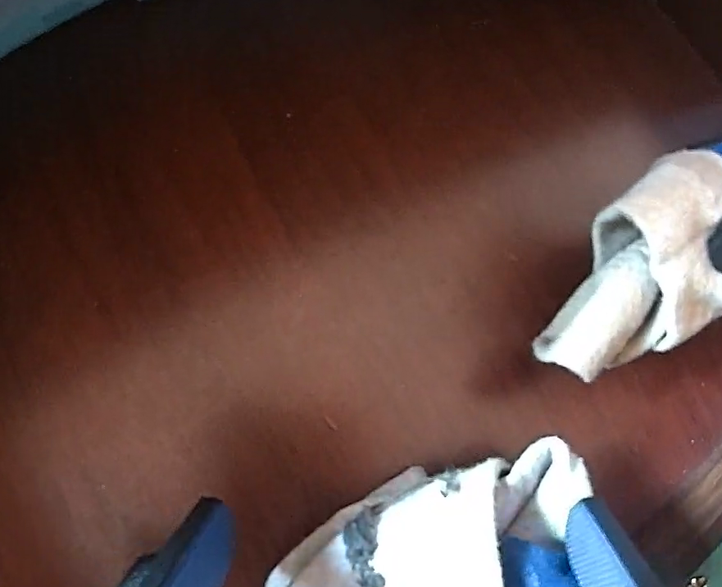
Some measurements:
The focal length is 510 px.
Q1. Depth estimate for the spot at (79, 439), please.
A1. Its depth is about 16.2 centimeters.

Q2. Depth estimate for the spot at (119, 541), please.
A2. Its depth is about 15.2 centimeters.

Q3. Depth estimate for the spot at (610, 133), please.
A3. Its depth is about 23.6 centimeters.

